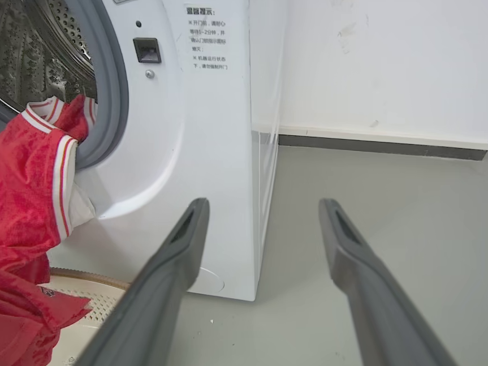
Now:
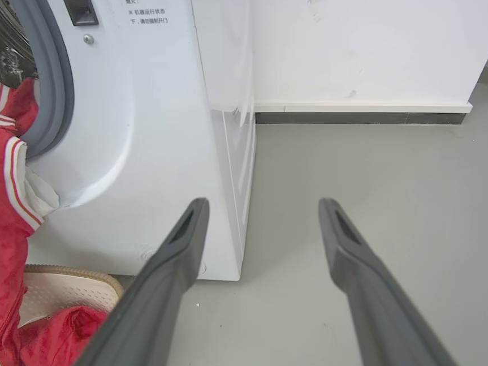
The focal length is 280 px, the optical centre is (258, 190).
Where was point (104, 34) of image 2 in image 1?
[165, 71]
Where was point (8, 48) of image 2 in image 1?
[55, 61]
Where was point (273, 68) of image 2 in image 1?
[300, 94]
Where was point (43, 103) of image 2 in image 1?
[98, 125]
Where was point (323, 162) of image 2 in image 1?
[342, 188]
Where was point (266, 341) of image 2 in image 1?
[277, 365]
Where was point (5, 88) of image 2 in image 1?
[60, 102]
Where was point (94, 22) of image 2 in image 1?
[157, 61]
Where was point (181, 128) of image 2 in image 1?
[223, 158]
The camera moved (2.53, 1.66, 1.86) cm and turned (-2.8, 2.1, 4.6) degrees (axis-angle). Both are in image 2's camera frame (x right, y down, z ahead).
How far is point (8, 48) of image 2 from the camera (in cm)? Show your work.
Match in image 1: (55, 61)
Lens distortion: too large to triangulate
Depth by eye ≈ 58.9 cm
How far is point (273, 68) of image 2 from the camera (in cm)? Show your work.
Match in image 1: (300, 94)
Lens distortion: small
Corrected for the turn = (300, 94) rotated by (2.8, -2.1, -4.6) degrees = (282, 76)
Disparity in x = 282 - 273 = 9 px, too small to triangulate
Depth by eye ≈ 81.1 cm
